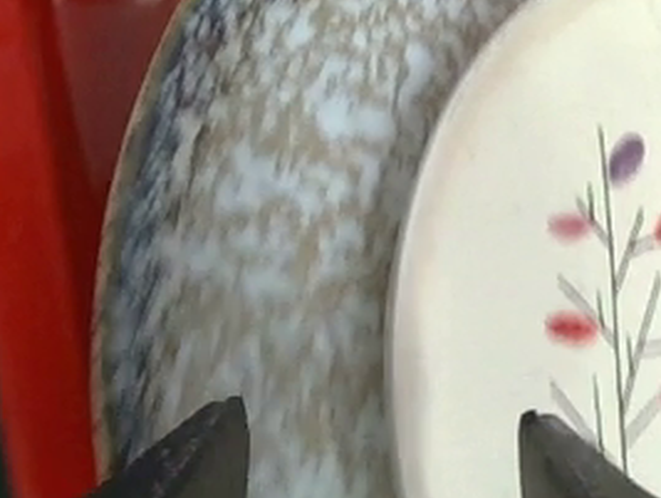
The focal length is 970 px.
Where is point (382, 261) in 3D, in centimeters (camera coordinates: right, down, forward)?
(1.1, 0.3, 19.4)

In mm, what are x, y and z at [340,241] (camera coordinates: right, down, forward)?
(2, -1, 189)

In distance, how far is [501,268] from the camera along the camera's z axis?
0.202 m

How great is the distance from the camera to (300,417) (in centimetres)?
17.8

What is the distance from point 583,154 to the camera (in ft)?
0.699

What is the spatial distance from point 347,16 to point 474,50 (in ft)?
0.107

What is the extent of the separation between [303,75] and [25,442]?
0.278 ft

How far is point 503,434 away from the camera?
195mm

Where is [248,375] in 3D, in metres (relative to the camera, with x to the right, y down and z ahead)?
(-0.014, 0.023, 0.175)

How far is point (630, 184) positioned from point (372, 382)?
7.9 centimetres

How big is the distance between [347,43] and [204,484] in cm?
10.9

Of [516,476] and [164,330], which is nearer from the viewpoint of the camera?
[164,330]

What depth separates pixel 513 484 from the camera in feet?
0.633

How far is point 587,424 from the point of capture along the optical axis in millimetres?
205

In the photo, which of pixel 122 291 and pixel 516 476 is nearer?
pixel 122 291

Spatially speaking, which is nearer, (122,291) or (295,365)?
(122,291)

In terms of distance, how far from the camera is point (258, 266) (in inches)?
7.06

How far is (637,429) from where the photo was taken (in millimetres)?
211

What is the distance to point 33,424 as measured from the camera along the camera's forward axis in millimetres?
150

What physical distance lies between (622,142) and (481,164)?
0.134 feet

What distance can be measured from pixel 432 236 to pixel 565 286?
36 millimetres
